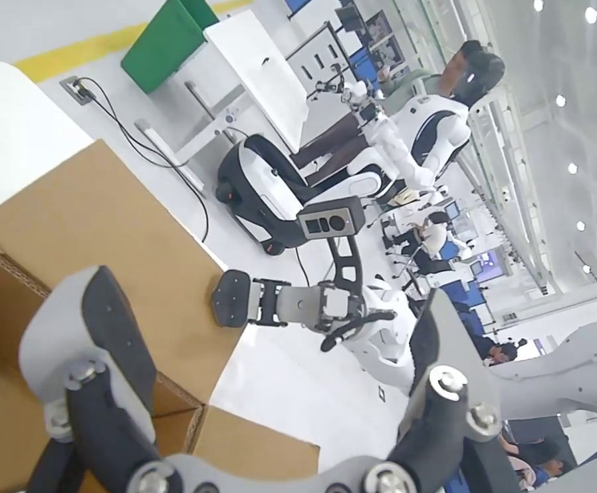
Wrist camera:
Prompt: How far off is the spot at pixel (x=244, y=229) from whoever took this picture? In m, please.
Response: 1.98 metres.

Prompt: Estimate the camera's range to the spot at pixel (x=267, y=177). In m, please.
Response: 1.75 metres.

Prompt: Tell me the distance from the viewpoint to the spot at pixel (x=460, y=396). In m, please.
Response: 0.07 metres.

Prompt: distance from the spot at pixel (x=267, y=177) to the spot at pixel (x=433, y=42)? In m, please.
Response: 5.03 metres.

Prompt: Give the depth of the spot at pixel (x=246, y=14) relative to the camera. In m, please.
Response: 1.71 metres.

